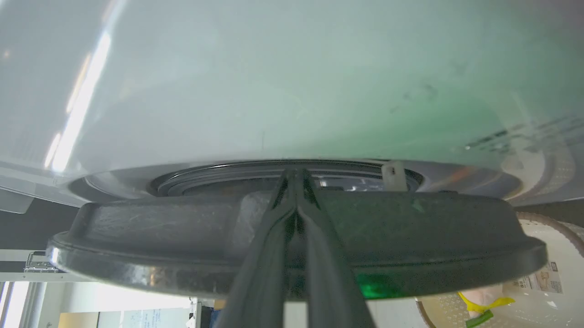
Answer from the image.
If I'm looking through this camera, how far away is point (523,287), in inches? 15.3 inches.
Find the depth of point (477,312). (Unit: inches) 15.2 inches or so.
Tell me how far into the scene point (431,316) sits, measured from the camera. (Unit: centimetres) Its depth is about 42.6 centimetres.
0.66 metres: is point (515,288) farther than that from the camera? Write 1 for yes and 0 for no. 0
